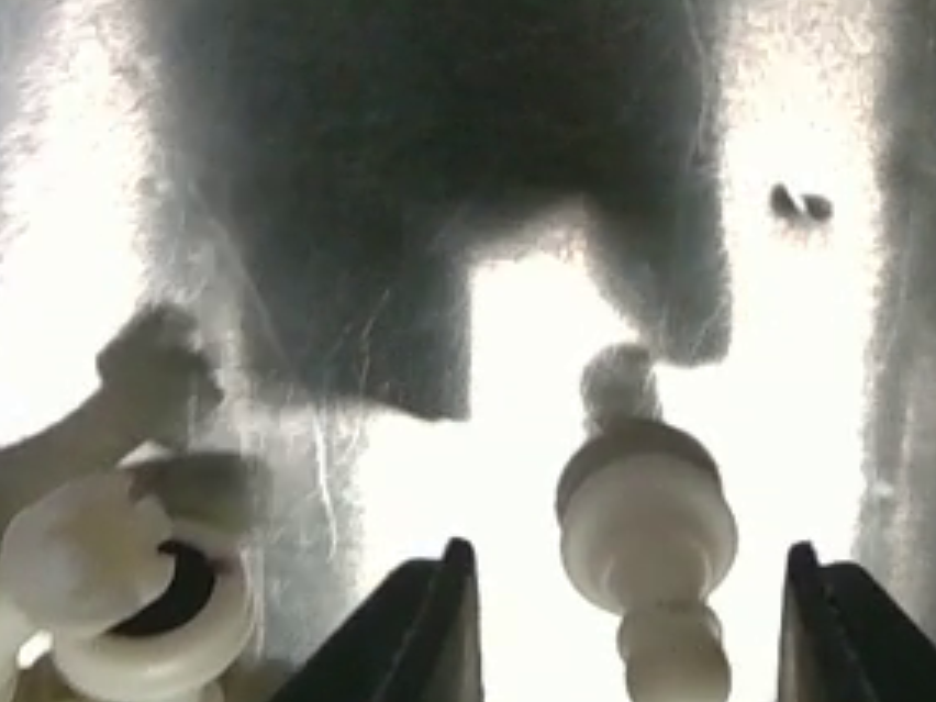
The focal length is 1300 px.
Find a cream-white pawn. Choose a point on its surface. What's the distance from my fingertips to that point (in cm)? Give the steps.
Where the fingertips would meet: at (637, 627), depth: about 9.6 cm
Cream-white pawn: at (647, 525), depth: about 10.8 cm
Forward = object depth - fingertip depth = 10.8 - 9.6 = 1.2 cm
Right of the fingertips: about 0.1 cm
Down from the fingertips: about -0.4 cm
Distance = sqrt(forward^2 + right^2 + down^2) = sqrt(1.2^2 + 0.1^2 + (-0.4)^2) = 1.3 cm
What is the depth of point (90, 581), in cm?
9.5
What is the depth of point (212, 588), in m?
0.10
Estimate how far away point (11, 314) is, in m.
0.10
